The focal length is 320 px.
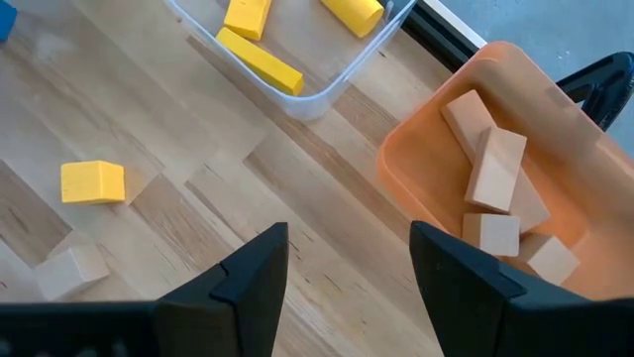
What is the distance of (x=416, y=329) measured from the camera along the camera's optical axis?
262 millimetres

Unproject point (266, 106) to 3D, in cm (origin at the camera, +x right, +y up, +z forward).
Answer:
(-4.9, 6.3, 28.0)

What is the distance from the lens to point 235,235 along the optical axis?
0.876ft

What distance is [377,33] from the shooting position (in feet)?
0.95

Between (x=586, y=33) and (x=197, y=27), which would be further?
(x=586, y=33)

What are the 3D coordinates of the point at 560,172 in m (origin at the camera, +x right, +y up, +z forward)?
(0.200, 0.006, 0.269)

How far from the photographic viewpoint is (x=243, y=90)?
0.923 ft

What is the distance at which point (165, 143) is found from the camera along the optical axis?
0.27 metres

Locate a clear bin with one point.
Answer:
(298, 94)

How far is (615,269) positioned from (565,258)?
5.4 cm

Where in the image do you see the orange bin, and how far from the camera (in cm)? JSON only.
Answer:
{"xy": [421, 149], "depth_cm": 28.0}

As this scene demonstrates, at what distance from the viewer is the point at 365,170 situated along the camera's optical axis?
0.907 feet

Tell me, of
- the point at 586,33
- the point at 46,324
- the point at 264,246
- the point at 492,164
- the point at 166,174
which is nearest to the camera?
the point at 46,324

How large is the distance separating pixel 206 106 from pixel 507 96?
25.1 centimetres

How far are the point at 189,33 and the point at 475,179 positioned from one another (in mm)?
275

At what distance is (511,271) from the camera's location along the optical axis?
6.9cm

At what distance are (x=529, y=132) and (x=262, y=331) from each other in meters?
0.28

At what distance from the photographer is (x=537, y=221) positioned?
25.9 centimetres

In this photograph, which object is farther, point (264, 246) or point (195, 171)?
point (195, 171)
